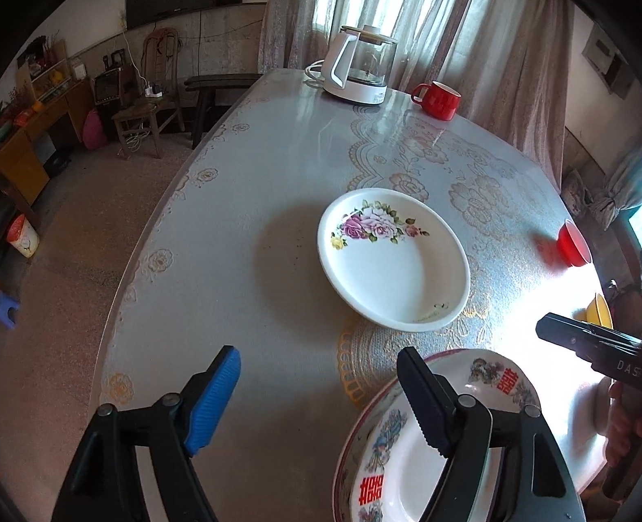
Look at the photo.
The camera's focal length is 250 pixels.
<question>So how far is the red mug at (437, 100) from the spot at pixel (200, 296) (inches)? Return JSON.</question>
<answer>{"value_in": 25.1}</answer>
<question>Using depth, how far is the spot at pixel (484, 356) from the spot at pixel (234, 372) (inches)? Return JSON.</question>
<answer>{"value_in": 7.2}</answer>
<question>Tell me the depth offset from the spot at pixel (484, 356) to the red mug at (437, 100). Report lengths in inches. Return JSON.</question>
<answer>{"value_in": 12.3}</answer>
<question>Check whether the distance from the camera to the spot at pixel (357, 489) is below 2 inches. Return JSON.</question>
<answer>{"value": false}</answer>
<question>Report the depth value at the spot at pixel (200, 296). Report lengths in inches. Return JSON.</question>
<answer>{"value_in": 7.5}</answer>
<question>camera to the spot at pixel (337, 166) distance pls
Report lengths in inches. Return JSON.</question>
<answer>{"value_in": 12.1}</answer>
